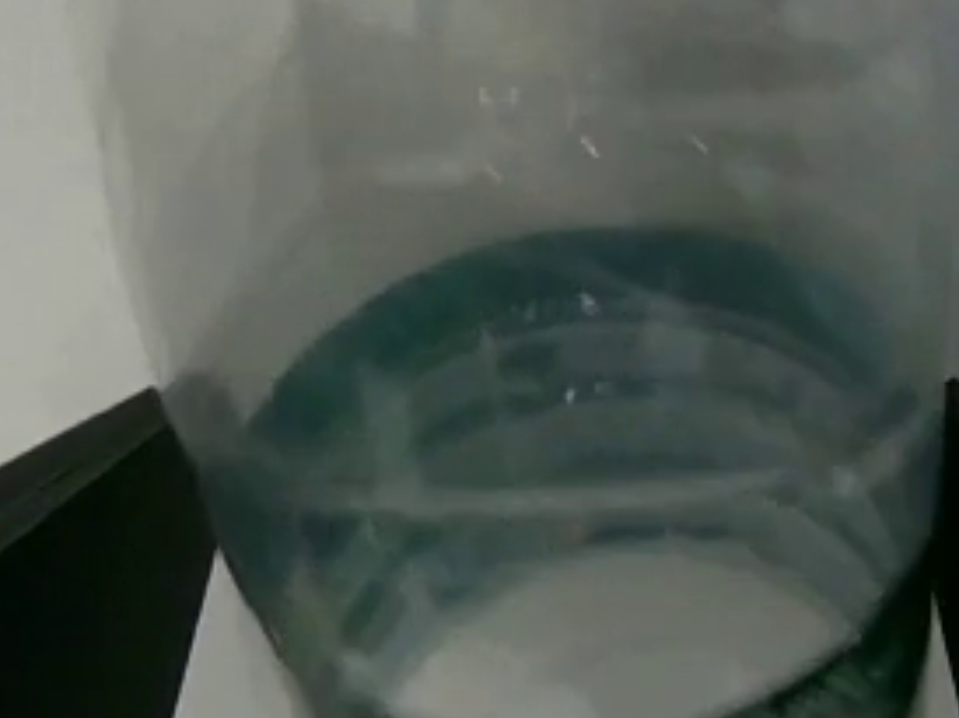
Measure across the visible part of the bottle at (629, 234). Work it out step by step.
Real span ≈ 9.5 cm
Endpoints: (124, 234), (932, 234)
Span in pixels = 932 − 124 = 808 px
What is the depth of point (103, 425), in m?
0.129
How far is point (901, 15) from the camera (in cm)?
13.0
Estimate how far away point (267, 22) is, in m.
0.144
